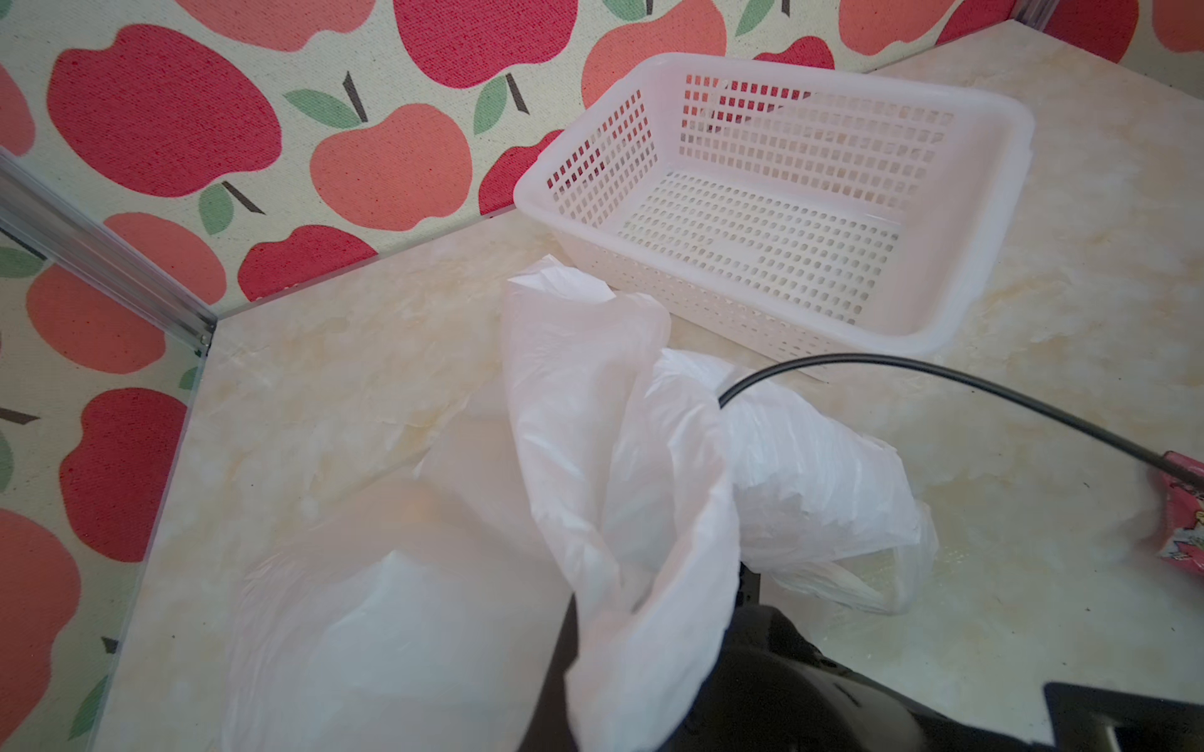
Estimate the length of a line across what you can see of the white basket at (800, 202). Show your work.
Actual size ≈ 36.1 cm
Opposite edges: (523, 177), (1002, 241)
Apparent size = √((1002 - 523)² + (241 - 177)²) = 483 px
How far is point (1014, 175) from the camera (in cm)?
28.9
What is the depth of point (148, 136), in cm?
43.0
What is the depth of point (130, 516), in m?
0.445
